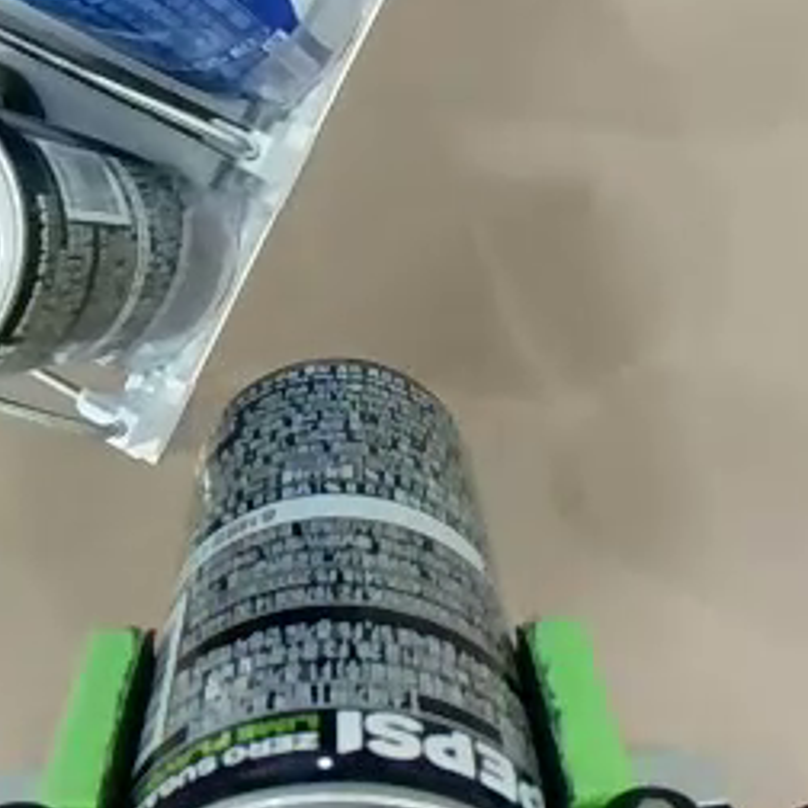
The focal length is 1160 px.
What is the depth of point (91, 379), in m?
0.311
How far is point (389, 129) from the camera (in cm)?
29.5
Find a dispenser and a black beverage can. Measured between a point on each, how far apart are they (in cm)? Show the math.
Dispenser: pixel (312, 129), depth ≈ 29.4 cm
Black beverage can: pixel (338, 620), depth ≈ 12.5 cm
Difference across the image ≈ 8.3 cm
Depth difference = 29.4 - 12.5 = 16.9 cm
Total distance = √(difference across the image² + depth difference²) = √(8.3² + 16.9²) = 18.8 cm
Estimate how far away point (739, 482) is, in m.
0.283
